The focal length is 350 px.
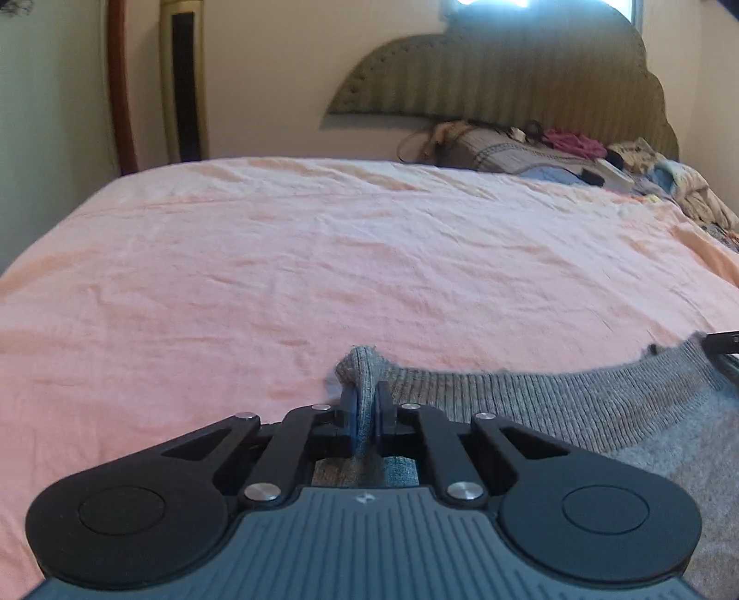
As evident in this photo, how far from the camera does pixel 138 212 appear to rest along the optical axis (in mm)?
334

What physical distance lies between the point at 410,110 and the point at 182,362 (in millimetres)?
1164

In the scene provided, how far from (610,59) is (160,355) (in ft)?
6.041

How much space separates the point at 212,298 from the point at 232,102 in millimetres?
1029

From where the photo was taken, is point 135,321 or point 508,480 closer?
point 508,480

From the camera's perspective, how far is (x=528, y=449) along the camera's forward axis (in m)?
0.078

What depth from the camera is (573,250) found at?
1.103 feet

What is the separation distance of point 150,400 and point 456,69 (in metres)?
1.285

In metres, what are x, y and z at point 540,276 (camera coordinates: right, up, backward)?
(0.160, 0.028, -0.286)

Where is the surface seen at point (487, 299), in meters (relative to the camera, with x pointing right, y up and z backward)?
(0.094, 0.006, -0.255)

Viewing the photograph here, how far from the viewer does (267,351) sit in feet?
0.651

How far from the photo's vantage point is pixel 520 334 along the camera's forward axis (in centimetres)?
22.8

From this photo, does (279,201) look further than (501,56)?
No

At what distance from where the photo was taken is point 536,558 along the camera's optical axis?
0.039 meters

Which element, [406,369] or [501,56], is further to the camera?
[501,56]

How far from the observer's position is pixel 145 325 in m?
0.203

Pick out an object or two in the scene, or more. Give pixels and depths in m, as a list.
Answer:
- padded olive headboard [509, 77]: 1.006 m
- cream wall [268, 70]: 0.898 m
- wide pink bedsheet [324, 258]: 0.280 m

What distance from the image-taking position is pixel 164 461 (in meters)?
0.063
